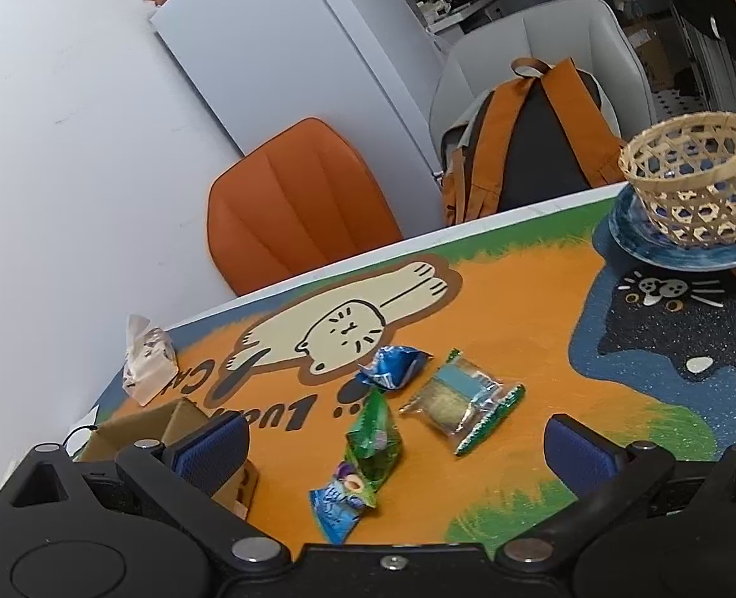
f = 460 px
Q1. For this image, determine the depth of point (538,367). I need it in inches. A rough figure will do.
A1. 12 in, roughly.

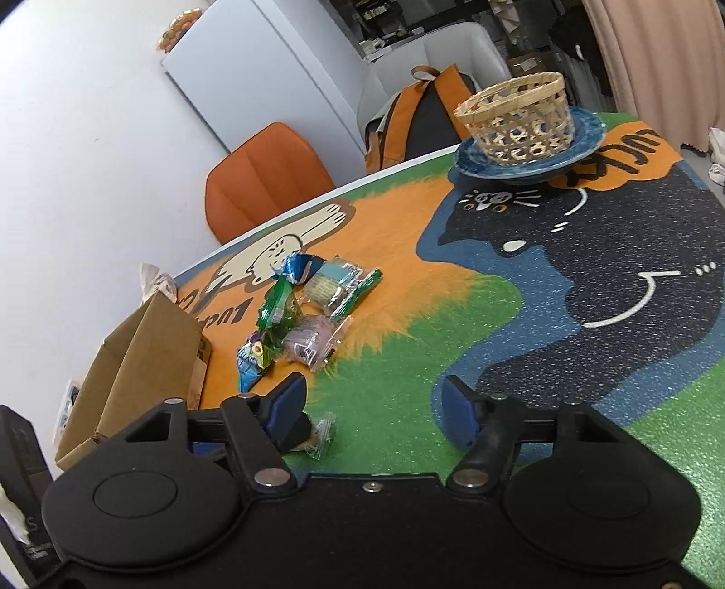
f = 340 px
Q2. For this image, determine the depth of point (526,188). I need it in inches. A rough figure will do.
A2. 11 in, roughly.

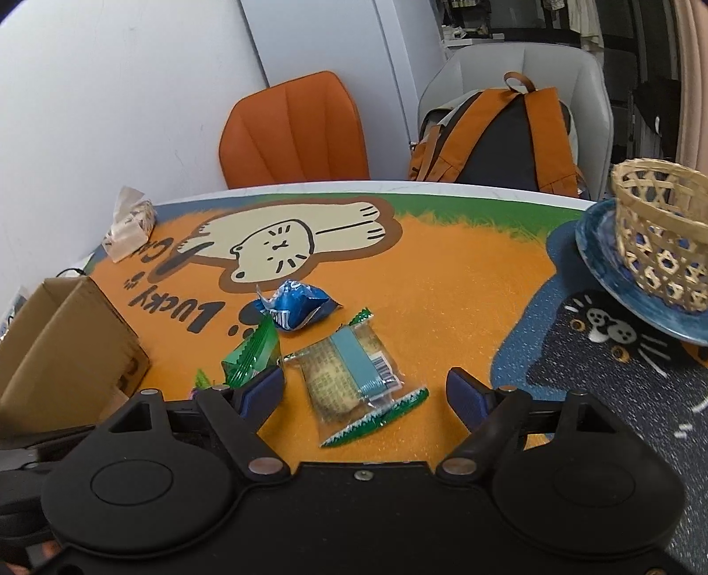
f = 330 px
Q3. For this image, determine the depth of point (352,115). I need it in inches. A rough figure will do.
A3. 33 in, roughly.

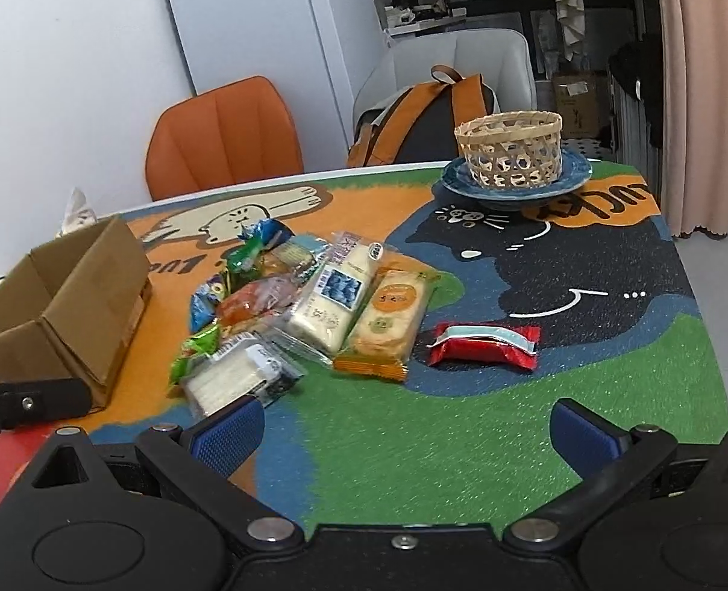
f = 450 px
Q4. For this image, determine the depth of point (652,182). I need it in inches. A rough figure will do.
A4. 60 in, roughly.

